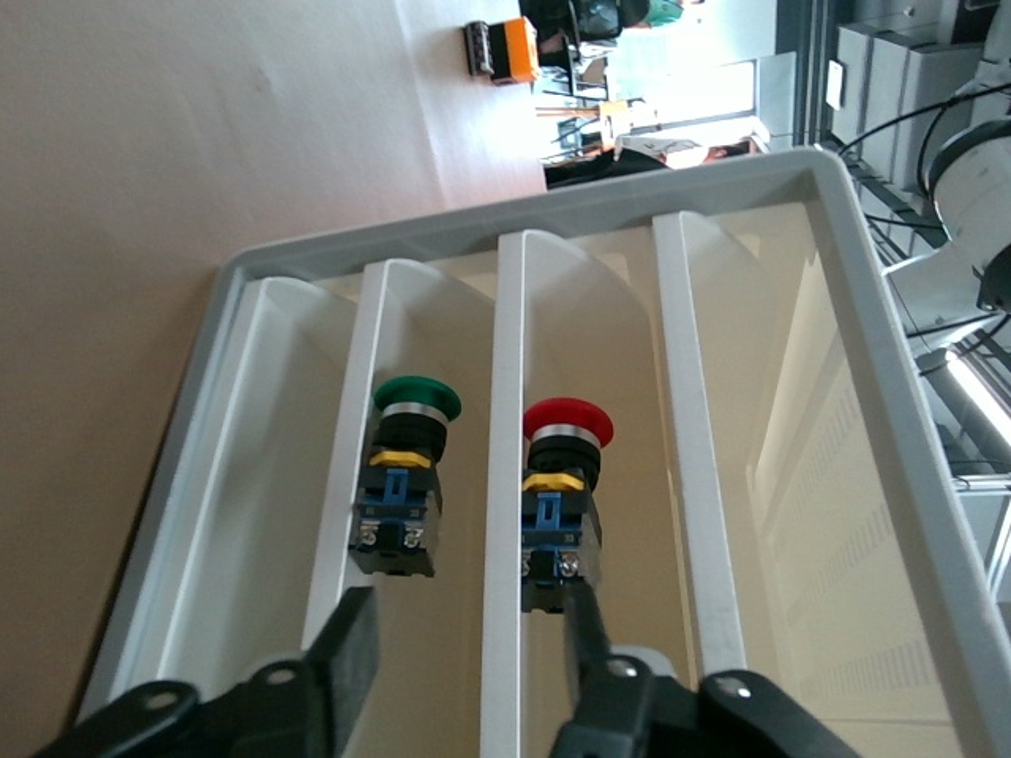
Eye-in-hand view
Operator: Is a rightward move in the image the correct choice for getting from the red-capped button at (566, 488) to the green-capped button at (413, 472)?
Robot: no
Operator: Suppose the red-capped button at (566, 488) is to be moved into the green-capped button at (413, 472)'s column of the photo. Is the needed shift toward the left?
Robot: yes
